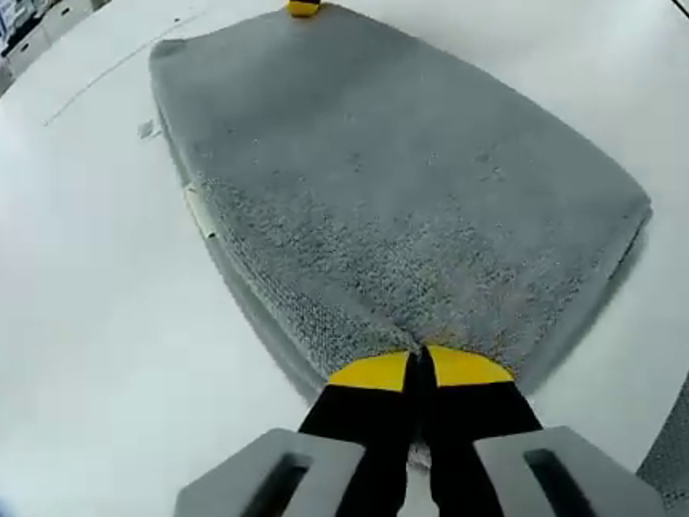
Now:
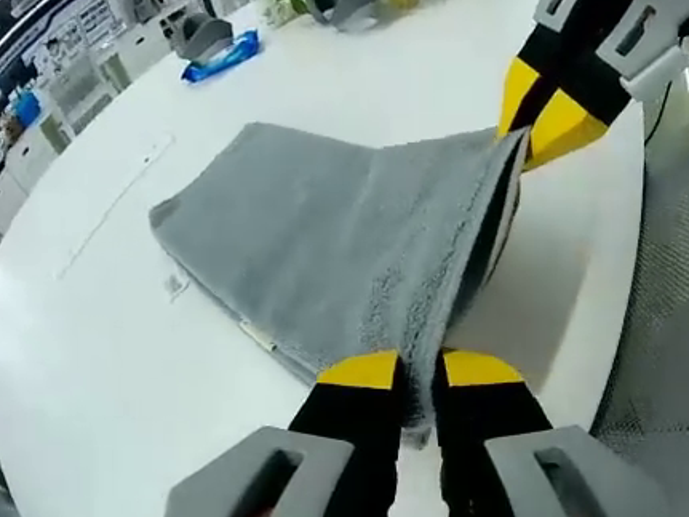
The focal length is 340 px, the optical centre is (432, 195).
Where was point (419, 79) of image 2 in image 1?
[511, 15]
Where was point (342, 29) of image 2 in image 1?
out of view
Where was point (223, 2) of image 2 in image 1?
out of view
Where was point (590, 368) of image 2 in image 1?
[644, 414]
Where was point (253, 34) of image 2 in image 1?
out of view
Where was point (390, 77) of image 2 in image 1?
[479, 4]
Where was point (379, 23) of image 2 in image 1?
out of view
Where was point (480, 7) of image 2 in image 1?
out of view
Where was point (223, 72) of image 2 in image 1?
out of view
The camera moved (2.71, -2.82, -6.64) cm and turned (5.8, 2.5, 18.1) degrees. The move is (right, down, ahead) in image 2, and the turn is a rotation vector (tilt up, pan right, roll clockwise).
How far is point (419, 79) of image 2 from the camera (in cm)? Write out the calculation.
Same point in image 1: (511, 15)
Lens distortion: too large to triangulate
Depth ≈ 40.2 cm
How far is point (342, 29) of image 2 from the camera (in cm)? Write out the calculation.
Same point in image 1: out of view, so can't triangulate
Depth ≈ 55.9 cm
